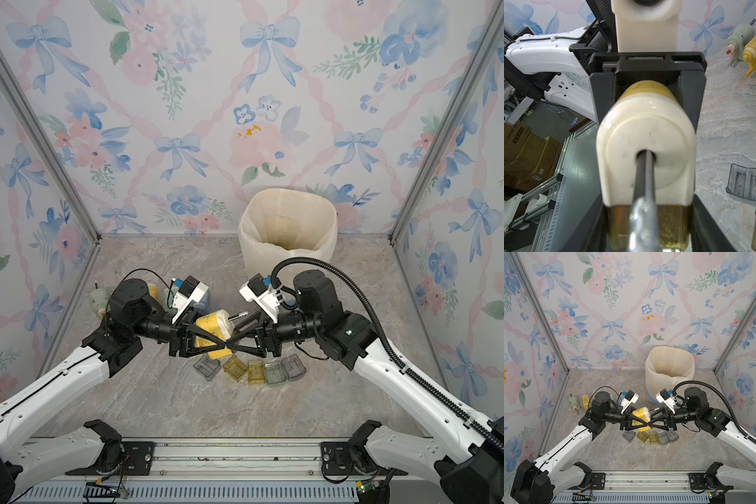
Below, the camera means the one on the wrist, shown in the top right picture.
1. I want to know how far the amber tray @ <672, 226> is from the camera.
8 centimetres
